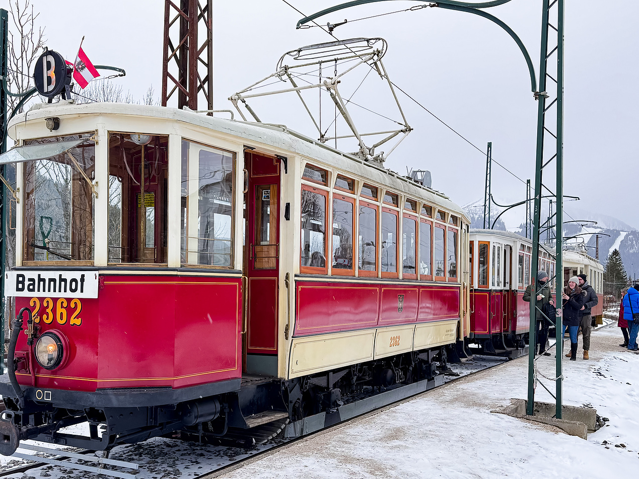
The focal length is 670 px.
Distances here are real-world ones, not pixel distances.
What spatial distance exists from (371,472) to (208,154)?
310cm

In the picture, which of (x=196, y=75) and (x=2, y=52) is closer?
(x=2, y=52)

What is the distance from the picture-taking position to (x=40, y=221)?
585 centimetres

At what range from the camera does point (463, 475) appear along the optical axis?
210 inches

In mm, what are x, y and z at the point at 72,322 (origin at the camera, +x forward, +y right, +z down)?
(5418, -2047, 686)

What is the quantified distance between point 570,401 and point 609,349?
912 cm

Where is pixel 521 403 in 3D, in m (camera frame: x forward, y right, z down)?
(8.42, 2.54, 2.07)

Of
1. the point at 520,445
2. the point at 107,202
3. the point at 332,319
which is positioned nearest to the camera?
the point at 107,202

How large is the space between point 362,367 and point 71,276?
4830 millimetres

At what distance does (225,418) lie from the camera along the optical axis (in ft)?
20.9

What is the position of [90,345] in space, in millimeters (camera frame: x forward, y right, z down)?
(5306, -1862, 865)

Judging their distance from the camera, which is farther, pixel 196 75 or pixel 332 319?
pixel 196 75

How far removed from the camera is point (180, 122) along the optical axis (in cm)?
568

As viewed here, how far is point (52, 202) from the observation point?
5.81 metres

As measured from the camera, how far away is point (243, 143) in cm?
642

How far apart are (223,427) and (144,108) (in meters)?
3.09

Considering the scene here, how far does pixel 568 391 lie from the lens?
9.85 m

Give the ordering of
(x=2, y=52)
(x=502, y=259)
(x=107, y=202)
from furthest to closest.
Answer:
(x=502, y=259) → (x=2, y=52) → (x=107, y=202)

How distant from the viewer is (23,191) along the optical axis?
6014mm

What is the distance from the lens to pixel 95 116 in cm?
556

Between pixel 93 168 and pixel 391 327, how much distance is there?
5.18 m

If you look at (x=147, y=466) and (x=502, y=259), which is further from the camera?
(x=502, y=259)

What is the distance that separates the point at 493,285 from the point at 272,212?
1032 cm
